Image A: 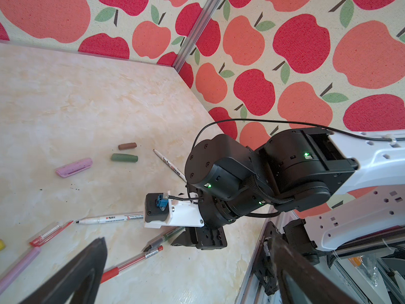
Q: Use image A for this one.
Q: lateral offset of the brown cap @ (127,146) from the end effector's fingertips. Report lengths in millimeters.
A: 139 millimeters left
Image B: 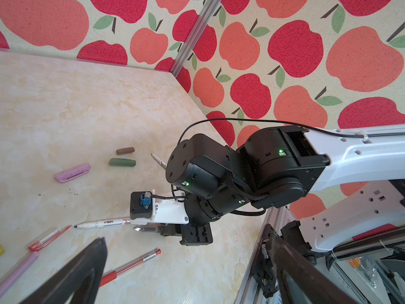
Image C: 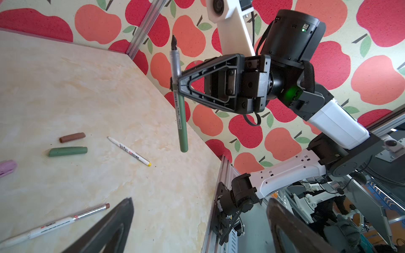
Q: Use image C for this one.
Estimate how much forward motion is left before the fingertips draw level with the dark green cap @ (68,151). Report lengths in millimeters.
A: ~169 millimeters
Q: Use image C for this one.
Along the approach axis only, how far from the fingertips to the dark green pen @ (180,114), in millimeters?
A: ~89 millimeters
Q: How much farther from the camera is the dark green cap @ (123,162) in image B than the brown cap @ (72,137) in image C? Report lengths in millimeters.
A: 81 millimeters
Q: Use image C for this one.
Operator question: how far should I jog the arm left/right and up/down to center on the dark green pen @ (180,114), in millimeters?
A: 20 millimeters left, then 24 millimeters up
